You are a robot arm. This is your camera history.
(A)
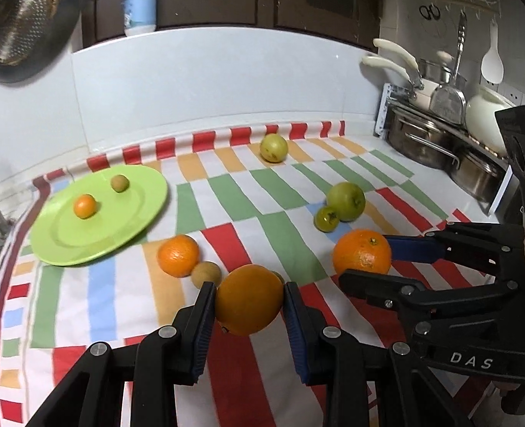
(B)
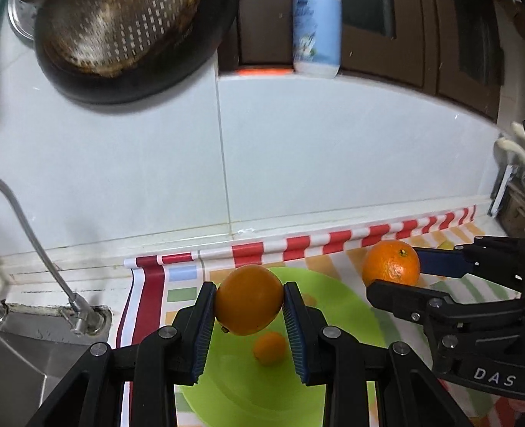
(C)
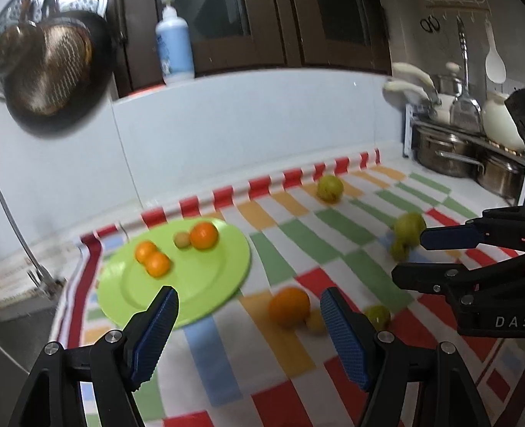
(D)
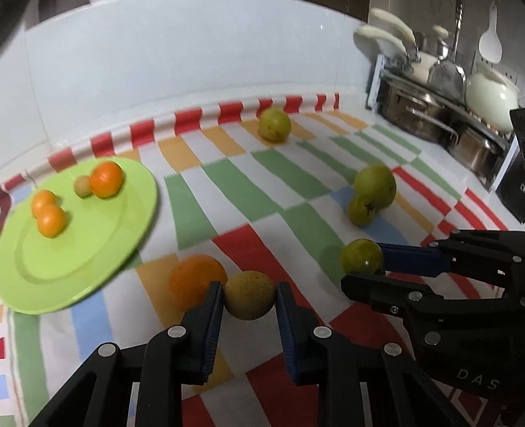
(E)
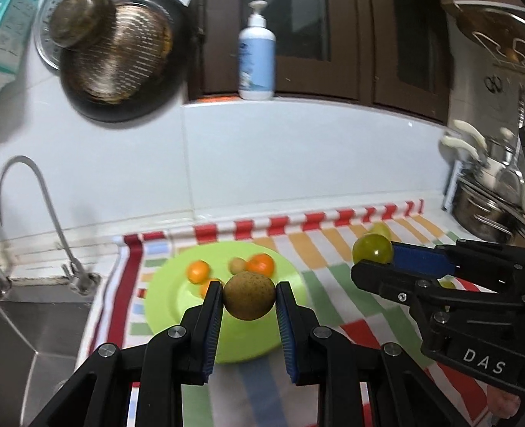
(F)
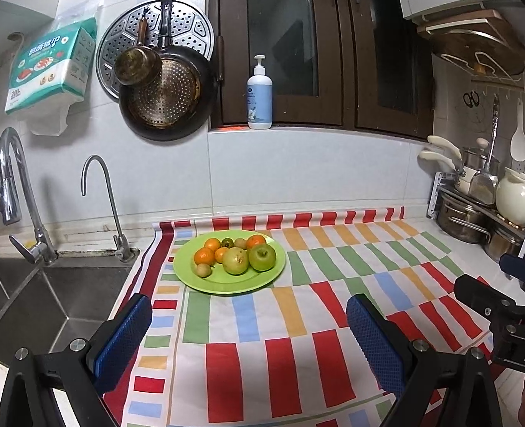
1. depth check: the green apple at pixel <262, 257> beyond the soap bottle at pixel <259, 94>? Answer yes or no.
no
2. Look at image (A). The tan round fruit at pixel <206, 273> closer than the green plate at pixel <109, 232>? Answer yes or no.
yes
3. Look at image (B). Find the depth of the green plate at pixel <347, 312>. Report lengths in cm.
It's 24.7 centimeters away.
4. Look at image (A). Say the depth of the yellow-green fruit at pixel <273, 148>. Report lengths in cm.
Roughly 38.8 centimeters from the viewpoint.
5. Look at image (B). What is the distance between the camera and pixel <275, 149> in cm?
I'd say 27.4 centimeters.
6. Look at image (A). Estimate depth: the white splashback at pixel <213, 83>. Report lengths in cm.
Around 39.3 centimeters.
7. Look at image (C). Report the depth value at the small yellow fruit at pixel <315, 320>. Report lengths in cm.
It's 19.4 centimeters away.
